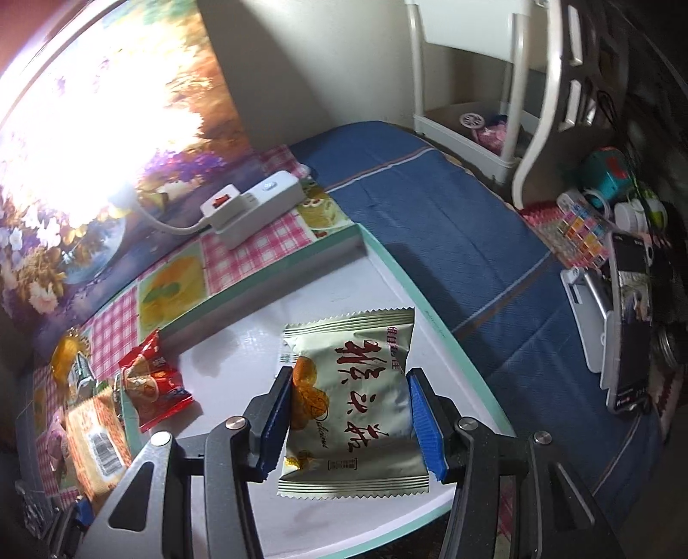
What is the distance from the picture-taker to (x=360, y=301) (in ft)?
0.745

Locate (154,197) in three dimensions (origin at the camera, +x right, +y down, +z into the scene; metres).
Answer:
(-0.250, -0.136, 0.252)

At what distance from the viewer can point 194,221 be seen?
0.983 ft

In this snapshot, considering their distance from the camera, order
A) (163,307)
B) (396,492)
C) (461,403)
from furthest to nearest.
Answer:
(163,307), (461,403), (396,492)

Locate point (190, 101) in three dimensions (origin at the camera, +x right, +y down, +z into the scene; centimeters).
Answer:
(-18.7, -23.8, 20.1)

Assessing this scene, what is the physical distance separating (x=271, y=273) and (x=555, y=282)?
0.282 metres

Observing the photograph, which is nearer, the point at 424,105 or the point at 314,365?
the point at 314,365

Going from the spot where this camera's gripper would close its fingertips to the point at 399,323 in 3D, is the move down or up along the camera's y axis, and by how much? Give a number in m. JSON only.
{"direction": "up", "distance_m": 0.026}

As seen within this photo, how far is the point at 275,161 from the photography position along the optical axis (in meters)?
0.354

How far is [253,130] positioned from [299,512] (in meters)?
0.500

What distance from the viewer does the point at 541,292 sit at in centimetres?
20.7

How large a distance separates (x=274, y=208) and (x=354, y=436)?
0.875 ft

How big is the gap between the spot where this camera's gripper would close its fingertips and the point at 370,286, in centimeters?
11.7

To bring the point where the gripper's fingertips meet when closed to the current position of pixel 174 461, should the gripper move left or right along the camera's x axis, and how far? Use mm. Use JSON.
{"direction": "left", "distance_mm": 54}

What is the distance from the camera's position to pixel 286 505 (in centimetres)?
15.2

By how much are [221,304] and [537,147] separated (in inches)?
14.32

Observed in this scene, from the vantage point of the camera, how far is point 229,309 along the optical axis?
231mm

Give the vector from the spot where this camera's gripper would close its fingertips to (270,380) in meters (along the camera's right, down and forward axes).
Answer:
(-0.065, 0.027, 0.074)

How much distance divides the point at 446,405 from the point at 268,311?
0.614 feet

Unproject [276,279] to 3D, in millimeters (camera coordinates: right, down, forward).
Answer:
(-66, -21, 235)

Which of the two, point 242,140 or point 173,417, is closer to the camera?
point 173,417

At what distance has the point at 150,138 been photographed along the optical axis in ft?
0.668

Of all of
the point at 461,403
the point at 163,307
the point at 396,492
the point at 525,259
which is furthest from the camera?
the point at 163,307

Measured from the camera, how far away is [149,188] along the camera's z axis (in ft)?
0.794

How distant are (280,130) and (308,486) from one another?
1.551 feet

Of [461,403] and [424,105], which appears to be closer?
[461,403]

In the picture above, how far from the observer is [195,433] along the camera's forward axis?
0.606 feet
